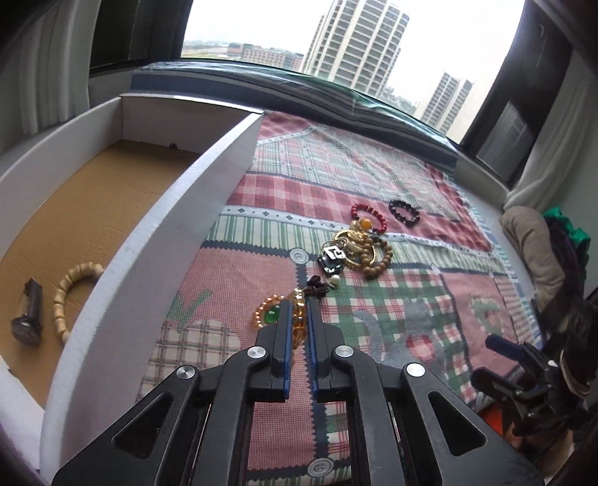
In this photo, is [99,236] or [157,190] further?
[157,190]

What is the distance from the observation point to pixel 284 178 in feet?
1.245

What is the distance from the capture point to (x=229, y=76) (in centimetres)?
49.8

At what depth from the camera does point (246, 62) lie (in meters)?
0.570

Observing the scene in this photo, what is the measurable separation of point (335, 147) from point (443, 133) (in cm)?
68.4

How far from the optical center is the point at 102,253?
7.58 inches

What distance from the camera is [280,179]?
14.72 inches

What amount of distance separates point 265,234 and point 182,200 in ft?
0.460

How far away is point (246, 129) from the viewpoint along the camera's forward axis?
0.849ft

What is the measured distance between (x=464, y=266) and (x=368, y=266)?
0.884 ft

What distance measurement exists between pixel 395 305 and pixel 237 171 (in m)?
0.279

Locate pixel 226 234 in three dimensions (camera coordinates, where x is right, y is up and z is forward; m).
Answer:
(-0.084, 0.015, 0.268)

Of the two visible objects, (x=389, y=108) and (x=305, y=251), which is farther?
(x=389, y=108)

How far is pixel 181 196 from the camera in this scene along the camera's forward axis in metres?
0.152

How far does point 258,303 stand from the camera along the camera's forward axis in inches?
8.85

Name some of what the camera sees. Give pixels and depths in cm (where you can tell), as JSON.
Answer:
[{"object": "red bracelet", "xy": [367, 215]}, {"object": "dark watch", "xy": [28, 311]}, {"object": "golden bead necklace", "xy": [271, 311]}, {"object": "pale bead bracelet", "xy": [73, 295]}, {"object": "white box", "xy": [157, 239], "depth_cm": 13.4}, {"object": "wooden bead bracelet", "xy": [378, 270]}]

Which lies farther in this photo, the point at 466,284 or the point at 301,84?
the point at 301,84

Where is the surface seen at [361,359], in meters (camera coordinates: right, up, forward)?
(0.021, -0.036, 0.066)
